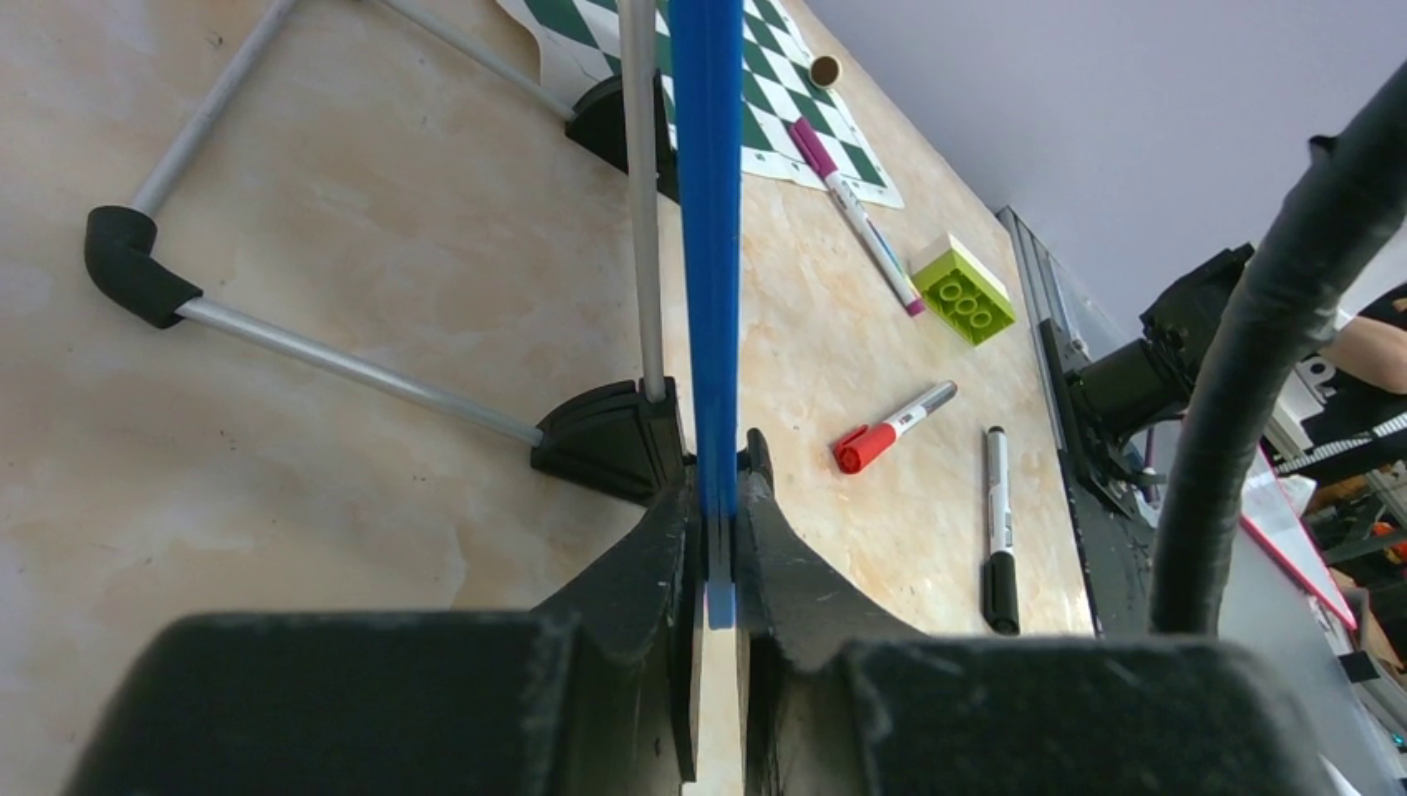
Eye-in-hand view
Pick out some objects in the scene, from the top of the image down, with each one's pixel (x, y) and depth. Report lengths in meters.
1. purple marker: [803, 135], 0.448 m
2. green toy block: [948, 277], 0.450 m
3. red marker: [856, 450], 0.290 m
4. black marker: [999, 586], 0.317 m

